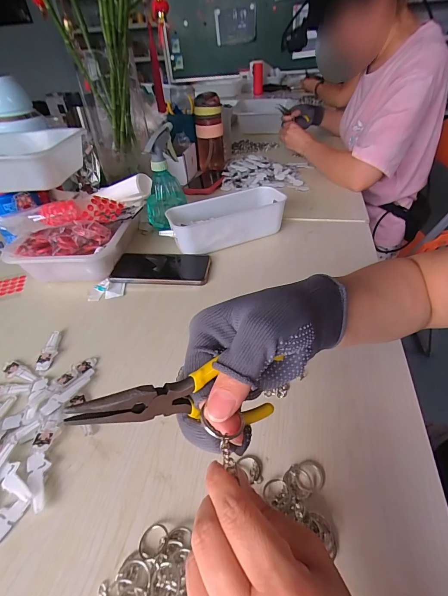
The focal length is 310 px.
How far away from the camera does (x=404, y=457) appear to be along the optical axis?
28.8 centimetres

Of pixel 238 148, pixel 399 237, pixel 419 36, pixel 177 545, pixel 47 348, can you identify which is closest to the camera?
pixel 177 545

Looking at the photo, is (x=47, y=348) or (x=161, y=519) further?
(x=47, y=348)

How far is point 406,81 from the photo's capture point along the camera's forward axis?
657 millimetres

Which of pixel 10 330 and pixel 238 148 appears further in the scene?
pixel 238 148

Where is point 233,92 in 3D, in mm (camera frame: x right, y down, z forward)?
(66, -1464, 2211)

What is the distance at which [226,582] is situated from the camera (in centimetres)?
12.9

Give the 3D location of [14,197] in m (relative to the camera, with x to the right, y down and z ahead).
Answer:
(-0.368, -0.176, 0.545)

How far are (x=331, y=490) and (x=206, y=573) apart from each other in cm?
17.3

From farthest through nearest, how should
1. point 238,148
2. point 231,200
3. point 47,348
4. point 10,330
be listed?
1. point 238,148
2. point 231,200
3. point 10,330
4. point 47,348

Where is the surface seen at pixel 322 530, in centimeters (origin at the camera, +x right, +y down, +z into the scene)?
(7.7, 18.3, 24.4)

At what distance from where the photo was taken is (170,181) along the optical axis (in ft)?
2.01

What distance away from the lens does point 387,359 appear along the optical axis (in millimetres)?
345

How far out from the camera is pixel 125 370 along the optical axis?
38.3 cm

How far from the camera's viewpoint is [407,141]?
0.70 metres

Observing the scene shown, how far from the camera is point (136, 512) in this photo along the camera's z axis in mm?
267

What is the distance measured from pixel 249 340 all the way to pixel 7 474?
28.6 cm

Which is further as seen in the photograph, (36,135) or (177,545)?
(36,135)

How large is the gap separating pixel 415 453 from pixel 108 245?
49.6 cm

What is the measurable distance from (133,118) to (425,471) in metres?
0.84

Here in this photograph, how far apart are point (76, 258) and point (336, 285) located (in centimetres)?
40.1

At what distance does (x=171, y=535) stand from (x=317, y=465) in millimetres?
136

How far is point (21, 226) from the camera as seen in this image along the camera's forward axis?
1.756 ft
